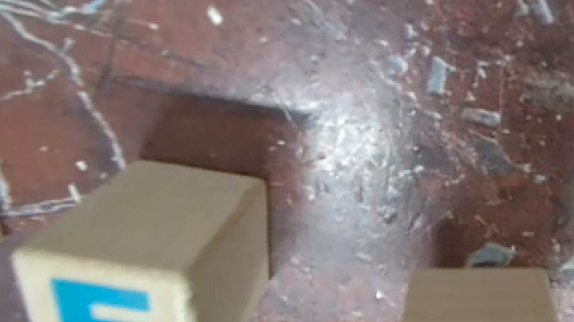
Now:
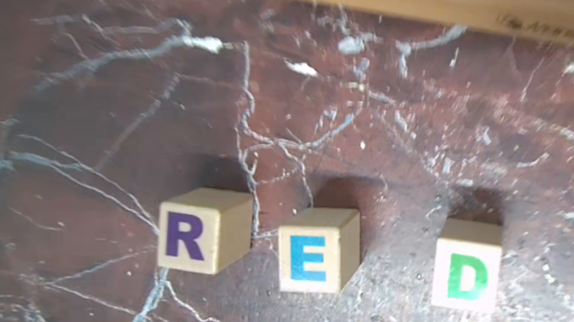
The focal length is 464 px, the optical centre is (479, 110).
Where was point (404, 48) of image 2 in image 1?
out of view
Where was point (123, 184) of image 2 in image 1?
out of view
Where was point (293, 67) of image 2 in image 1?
out of view
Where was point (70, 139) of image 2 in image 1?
out of view
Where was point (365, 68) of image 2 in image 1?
out of view
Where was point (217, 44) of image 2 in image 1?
out of view
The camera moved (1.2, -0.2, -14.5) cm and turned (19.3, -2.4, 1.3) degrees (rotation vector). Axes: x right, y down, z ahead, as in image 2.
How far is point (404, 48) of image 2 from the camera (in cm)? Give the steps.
Match in image 1: out of view, so can't triangulate
Depth ≈ 23.3 cm
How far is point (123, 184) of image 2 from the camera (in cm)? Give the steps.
Match in image 1: out of view, so can't triangulate
Depth ≈ 24.8 cm
